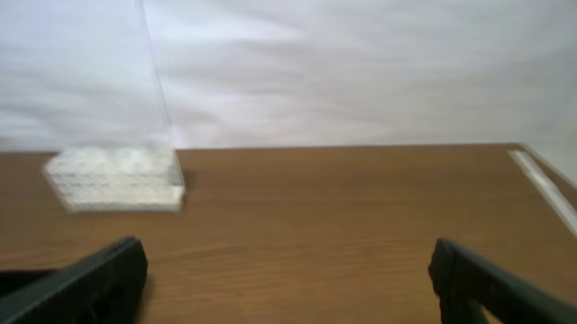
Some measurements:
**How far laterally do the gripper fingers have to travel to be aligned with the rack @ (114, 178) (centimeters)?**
left: 27.8

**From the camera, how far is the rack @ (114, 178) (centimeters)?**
43.7

